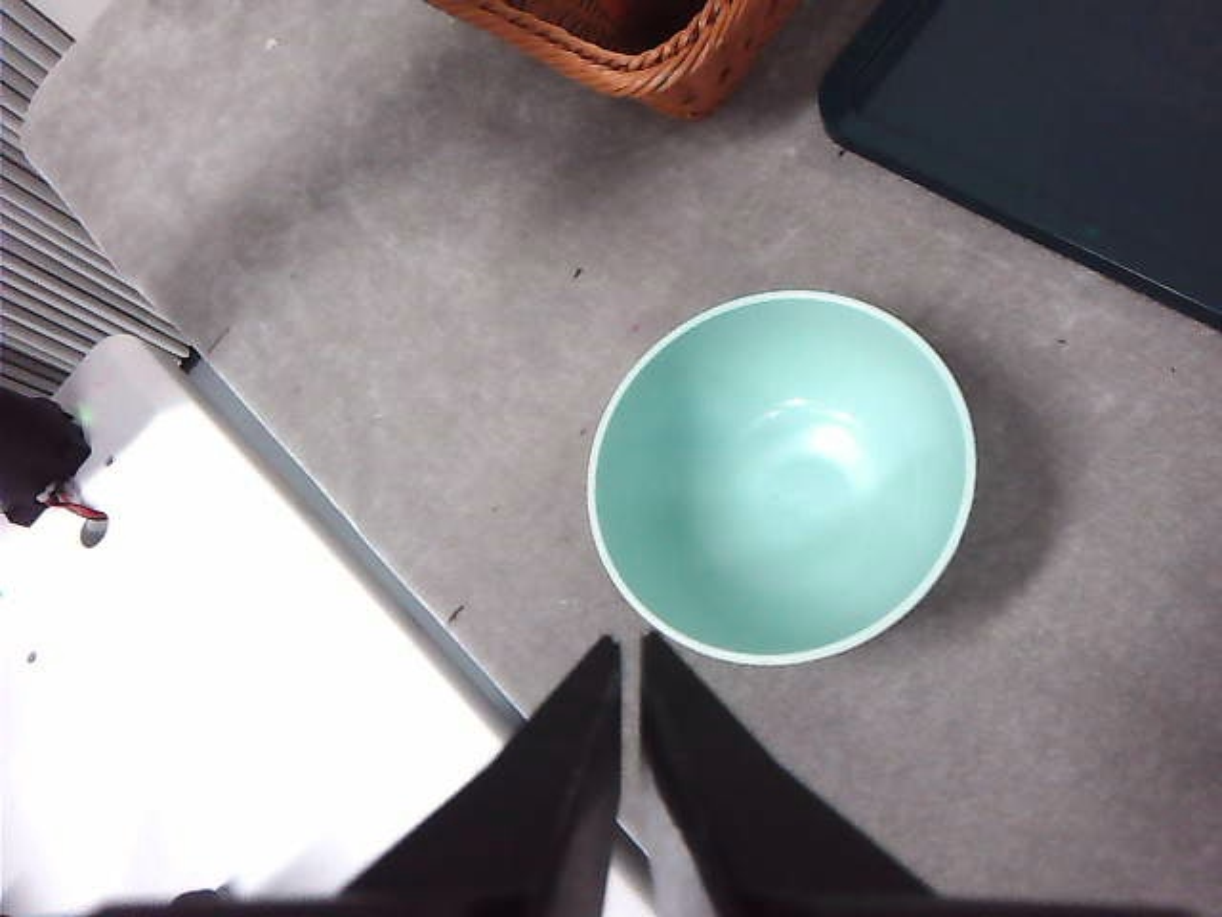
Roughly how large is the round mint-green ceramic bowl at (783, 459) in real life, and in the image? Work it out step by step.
Physical span ≈ 12.1 cm
Edge pixels: (589, 477), (972, 477)
Span in pixels = 972 - 589 = 383 px
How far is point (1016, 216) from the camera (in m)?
0.311
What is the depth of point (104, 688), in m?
0.415
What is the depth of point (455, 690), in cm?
34.3
